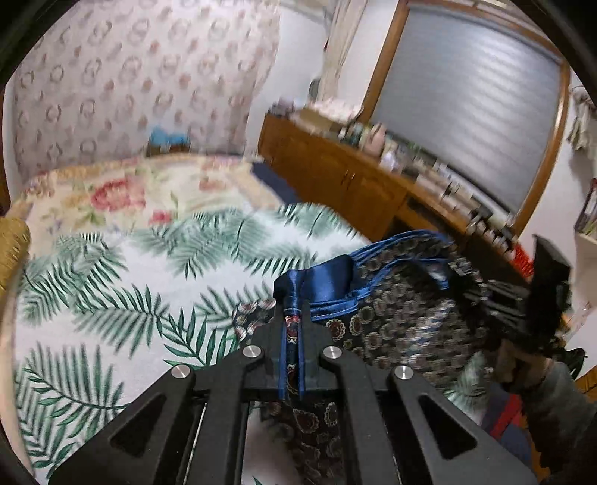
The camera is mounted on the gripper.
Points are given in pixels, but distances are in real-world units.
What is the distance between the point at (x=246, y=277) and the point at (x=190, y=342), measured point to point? 4.1 in
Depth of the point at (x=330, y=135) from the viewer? 60.9 in
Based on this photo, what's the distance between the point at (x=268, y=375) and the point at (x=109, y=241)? 11.1 in
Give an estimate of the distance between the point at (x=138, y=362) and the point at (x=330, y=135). 68.6 in
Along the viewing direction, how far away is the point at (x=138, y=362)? 5.8 in
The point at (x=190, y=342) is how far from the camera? 7.1 in
